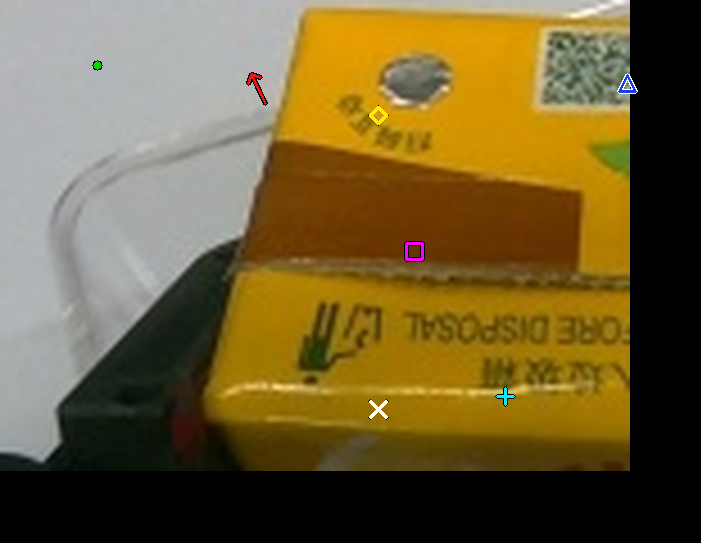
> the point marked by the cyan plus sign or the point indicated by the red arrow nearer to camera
point marked by the cyan plus sign
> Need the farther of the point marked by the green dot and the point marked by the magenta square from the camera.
point marked by the green dot
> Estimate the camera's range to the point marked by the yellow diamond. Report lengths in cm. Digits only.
8.3
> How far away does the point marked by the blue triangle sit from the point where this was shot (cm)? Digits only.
7.9
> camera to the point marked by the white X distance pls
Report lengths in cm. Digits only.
7.0
